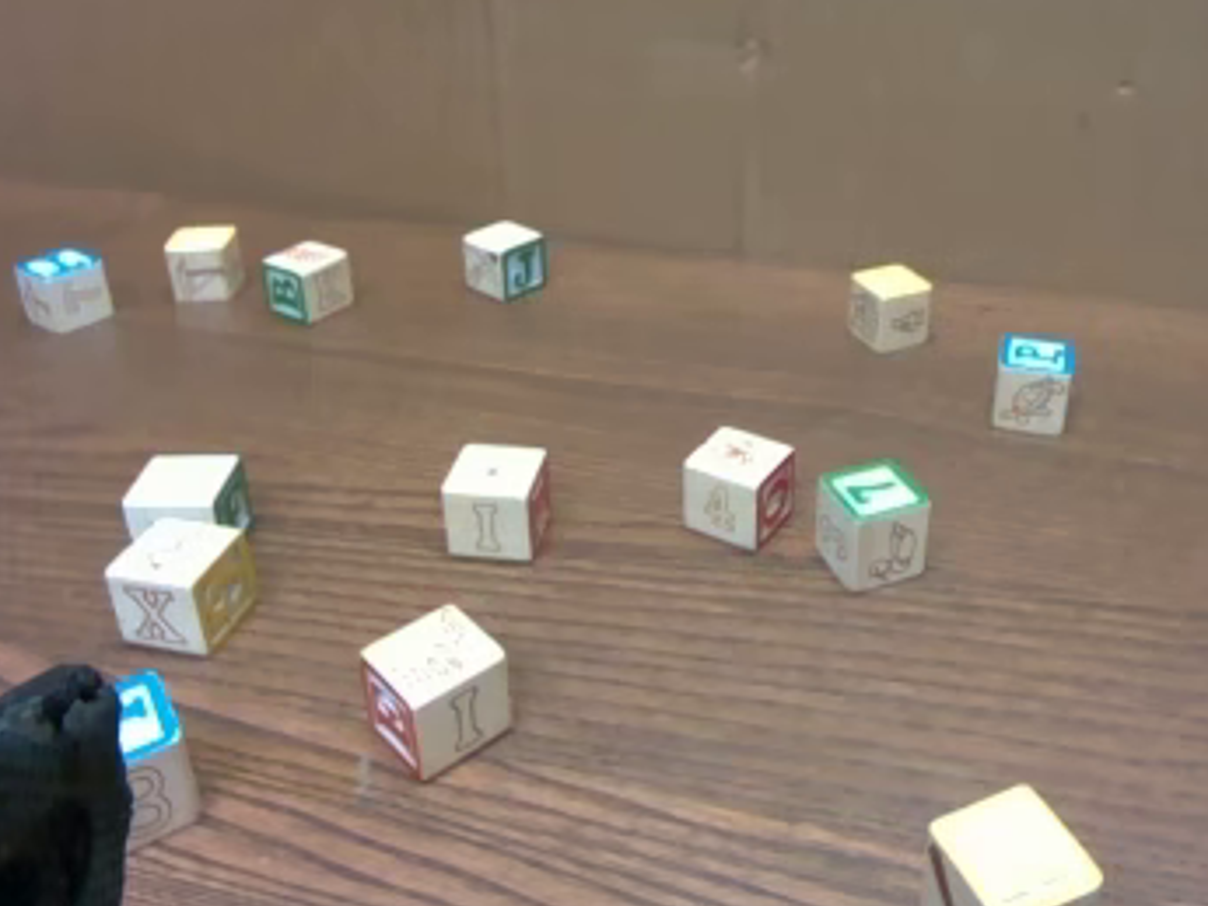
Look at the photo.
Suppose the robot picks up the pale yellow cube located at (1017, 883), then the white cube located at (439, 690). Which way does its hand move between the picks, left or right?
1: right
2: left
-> 2: left
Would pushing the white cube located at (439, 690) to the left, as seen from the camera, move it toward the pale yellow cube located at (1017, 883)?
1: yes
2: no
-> 2: no
